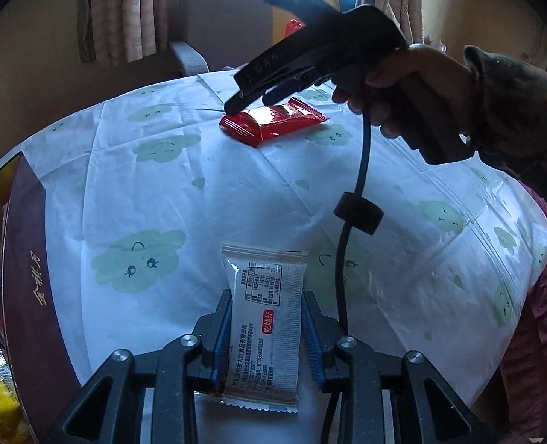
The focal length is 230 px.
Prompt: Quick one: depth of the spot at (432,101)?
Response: Roughly 12.1 cm.

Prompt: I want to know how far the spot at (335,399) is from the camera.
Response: Roughly 9.2 cm.

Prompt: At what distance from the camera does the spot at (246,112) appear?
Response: Roughly 23.2 cm.

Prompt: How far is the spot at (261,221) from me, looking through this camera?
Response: Roughly 16.1 cm.

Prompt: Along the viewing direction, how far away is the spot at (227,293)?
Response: Roughly 11.6 cm.

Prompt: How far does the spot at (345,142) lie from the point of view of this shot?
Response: Roughly 24.6 cm.

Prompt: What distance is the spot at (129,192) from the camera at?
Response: Roughly 16.4 cm.

